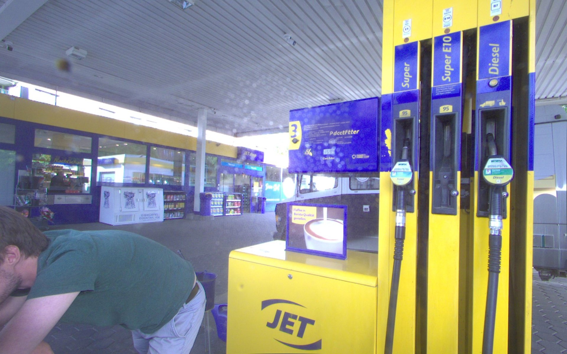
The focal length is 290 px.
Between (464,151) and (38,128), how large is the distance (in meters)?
10.8

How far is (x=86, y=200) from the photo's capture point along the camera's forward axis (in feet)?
31.2

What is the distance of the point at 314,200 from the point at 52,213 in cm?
715

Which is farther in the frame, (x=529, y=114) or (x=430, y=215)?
(x=430, y=215)

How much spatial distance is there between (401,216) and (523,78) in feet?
13.4

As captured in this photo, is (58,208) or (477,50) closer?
(477,50)

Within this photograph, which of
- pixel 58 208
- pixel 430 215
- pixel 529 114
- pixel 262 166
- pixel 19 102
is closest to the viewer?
pixel 529 114

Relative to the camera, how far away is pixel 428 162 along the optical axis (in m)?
1.12

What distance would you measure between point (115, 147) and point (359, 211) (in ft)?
38.4

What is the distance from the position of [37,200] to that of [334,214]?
7.73 m

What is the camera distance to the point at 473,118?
1.04 metres

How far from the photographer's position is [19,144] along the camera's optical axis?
811 centimetres

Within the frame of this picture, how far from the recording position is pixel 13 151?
806 cm

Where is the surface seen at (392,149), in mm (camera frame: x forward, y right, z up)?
(1408, 528, 154)

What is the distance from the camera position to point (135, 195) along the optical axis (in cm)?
995

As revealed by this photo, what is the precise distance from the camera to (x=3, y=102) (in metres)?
7.74

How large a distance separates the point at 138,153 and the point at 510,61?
15.8m

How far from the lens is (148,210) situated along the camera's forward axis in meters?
10.4

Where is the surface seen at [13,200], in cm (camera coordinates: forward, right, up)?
(807, -753, -48)

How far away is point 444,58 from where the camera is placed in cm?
109

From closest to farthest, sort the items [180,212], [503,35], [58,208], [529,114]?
[503,35]
[529,114]
[58,208]
[180,212]

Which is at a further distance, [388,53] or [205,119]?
[205,119]

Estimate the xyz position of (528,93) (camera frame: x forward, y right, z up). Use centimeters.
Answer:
(111, 94, 33)
